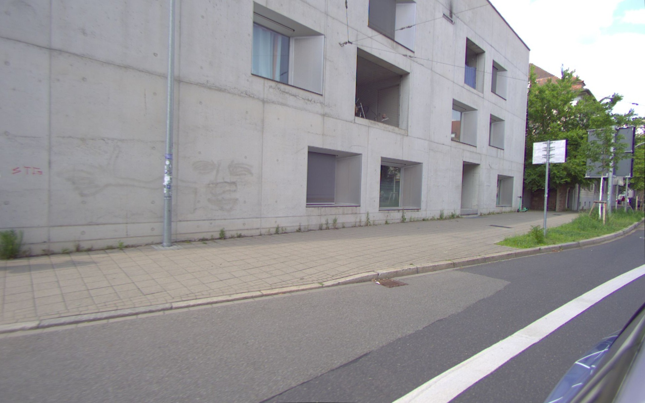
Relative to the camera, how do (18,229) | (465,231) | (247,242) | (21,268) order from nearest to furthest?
(21,268), (18,229), (247,242), (465,231)

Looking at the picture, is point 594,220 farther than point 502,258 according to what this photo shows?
Yes

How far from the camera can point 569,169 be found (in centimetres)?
2587

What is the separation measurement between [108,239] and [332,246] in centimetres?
499

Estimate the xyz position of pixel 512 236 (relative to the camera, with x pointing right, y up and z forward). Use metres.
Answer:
(6.16, -1.19, 10.59)

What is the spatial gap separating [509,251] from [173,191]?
340 inches

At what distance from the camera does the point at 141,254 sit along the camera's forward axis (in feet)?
22.1

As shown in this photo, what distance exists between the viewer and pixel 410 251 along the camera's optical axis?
8.14m

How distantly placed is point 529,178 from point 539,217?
783cm

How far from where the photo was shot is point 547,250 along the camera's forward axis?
979cm

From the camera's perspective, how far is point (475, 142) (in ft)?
64.6

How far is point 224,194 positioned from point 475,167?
666 inches

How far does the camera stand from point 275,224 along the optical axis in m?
10.1

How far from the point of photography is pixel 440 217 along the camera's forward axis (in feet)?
55.4

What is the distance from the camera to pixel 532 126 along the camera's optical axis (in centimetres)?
2983

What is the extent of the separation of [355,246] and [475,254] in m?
2.96

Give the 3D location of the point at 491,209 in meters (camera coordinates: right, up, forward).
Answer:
(11.16, -0.72, 21.51)

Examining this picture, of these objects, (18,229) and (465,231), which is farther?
(465,231)

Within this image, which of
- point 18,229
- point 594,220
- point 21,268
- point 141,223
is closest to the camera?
point 21,268

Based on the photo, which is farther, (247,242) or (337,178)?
(337,178)

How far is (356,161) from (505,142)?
15381 millimetres

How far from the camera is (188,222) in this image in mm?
8295

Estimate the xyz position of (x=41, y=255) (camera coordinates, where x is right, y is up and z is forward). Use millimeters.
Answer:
(-5193, -1035, 6248)
